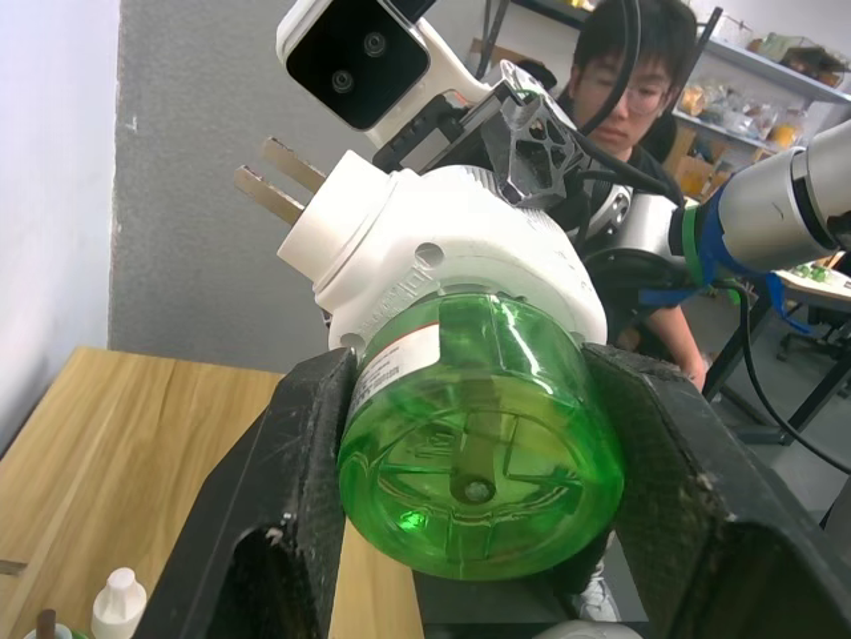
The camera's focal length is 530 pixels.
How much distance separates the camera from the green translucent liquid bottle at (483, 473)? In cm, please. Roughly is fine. Approximately 8 cm.
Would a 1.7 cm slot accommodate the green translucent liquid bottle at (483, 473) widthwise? no
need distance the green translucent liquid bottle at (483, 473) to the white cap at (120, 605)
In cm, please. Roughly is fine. Best guess: 27 cm.
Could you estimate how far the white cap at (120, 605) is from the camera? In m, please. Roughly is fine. Close to 0.26 m.
